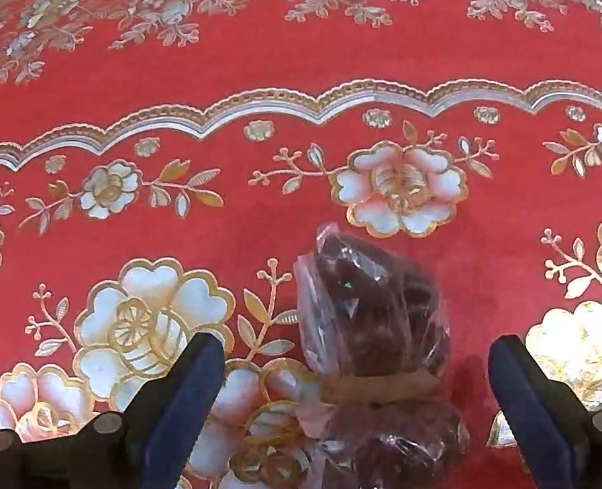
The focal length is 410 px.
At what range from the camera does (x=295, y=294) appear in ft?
0.450

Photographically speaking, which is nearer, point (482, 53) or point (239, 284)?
point (239, 284)

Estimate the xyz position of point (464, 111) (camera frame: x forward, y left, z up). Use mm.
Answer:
(164, -71, 59)

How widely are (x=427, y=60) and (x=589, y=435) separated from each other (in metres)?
0.174

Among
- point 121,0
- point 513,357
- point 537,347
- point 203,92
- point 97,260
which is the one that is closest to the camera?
point 513,357

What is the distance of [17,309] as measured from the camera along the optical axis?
139 millimetres

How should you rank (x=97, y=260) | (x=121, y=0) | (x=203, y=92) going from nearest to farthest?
(x=97, y=260)
(x=203, y=92)
(x=121, y=0)

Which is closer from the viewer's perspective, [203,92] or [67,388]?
[67,388]

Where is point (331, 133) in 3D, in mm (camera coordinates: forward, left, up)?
(162, -12, 45)

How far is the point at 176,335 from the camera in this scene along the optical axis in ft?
0.438

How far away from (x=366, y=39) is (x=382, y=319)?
0.150 meters

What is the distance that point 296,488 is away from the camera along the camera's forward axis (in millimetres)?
112

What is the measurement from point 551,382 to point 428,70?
0.150 meters

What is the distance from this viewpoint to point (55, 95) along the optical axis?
0.186 meters

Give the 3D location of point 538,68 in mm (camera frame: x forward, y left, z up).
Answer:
(174, -121, 92)

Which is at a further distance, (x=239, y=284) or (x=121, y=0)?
(x=121, y=0)

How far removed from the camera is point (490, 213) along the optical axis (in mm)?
144

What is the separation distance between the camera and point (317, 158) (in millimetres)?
158

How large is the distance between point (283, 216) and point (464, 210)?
0.067m

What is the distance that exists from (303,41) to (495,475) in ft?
0.666

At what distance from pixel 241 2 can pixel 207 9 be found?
0.020 m

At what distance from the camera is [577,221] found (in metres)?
0.139

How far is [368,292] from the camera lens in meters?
0.098
